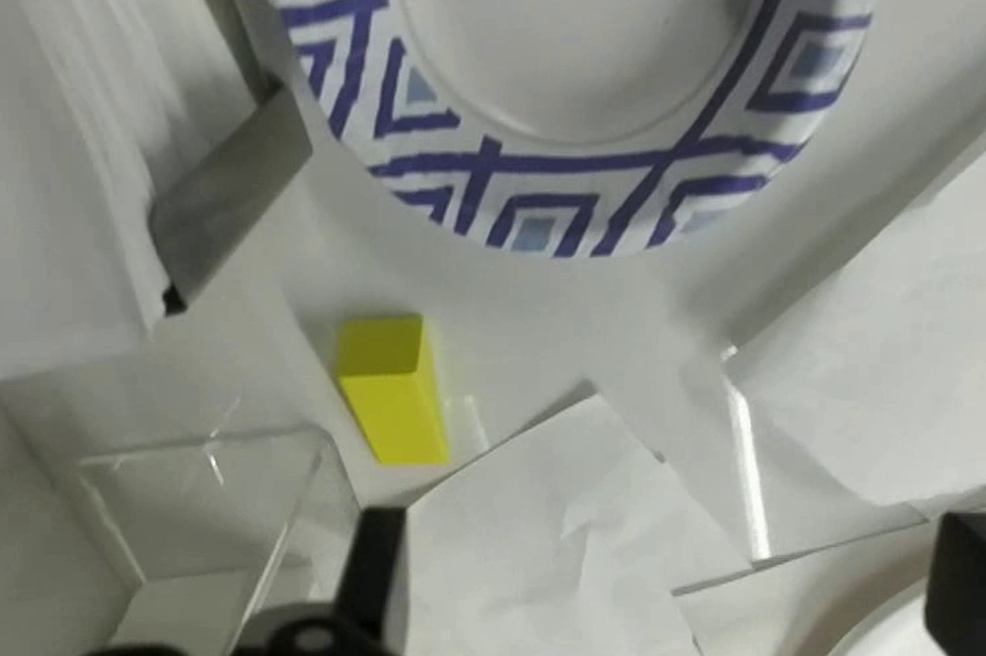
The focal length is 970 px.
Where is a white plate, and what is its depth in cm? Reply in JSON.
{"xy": [573, 101], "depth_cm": 29.3}
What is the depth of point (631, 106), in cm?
29.1
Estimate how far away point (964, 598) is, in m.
0.149
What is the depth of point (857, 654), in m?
0.389
